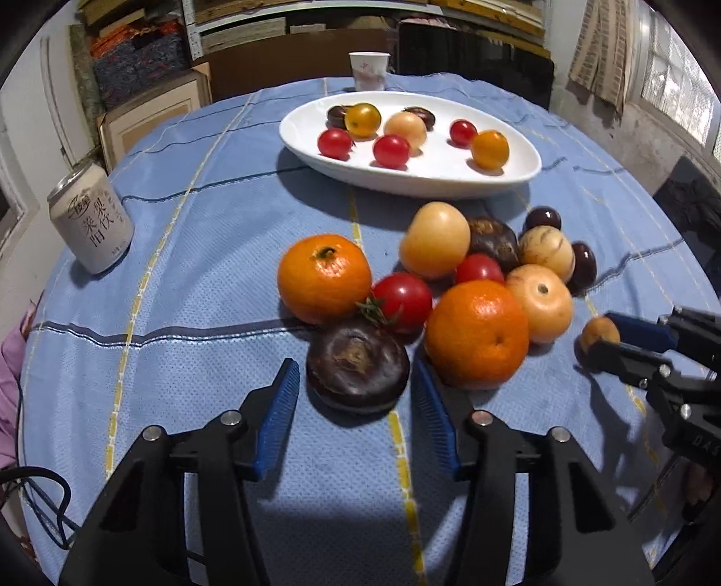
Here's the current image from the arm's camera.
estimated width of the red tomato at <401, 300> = 2.6 cm
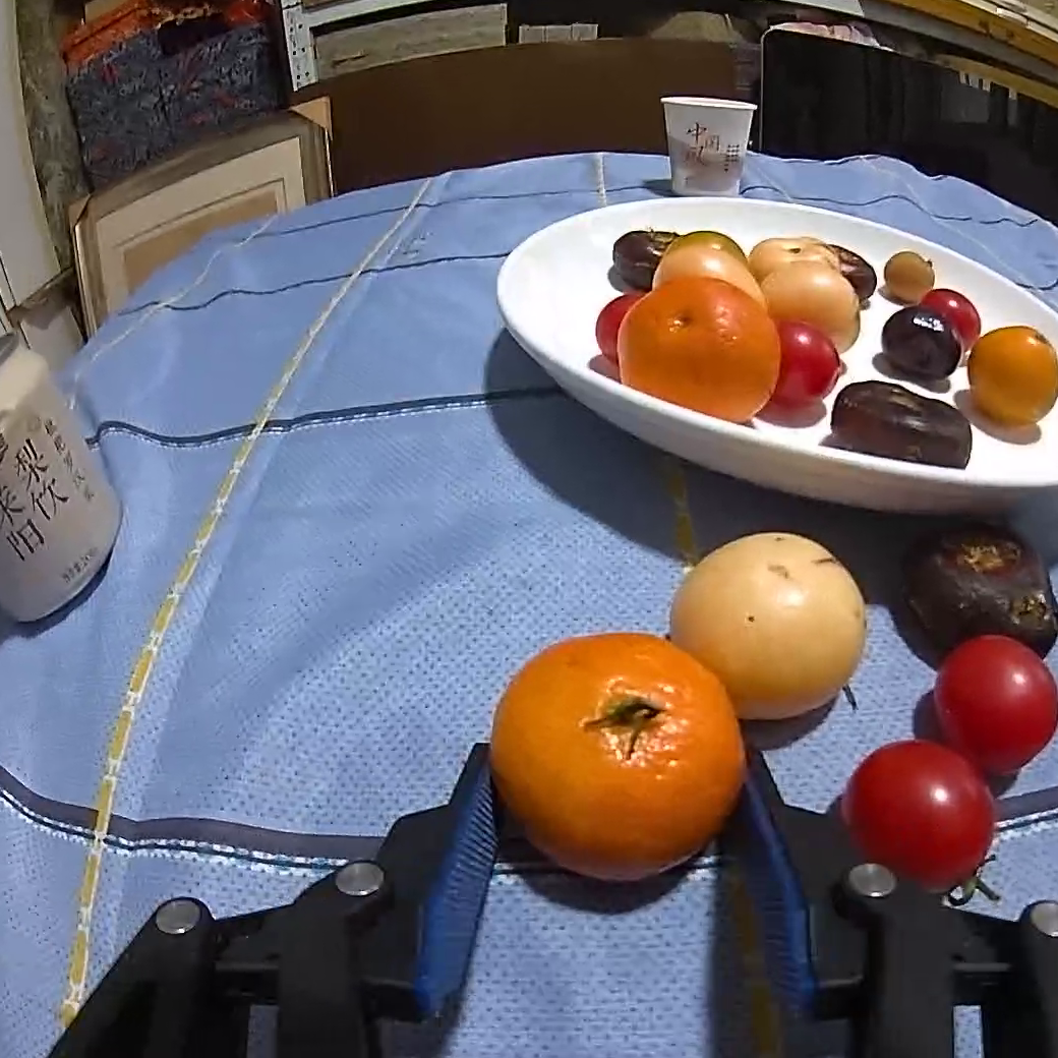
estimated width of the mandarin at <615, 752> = 4.2 cm
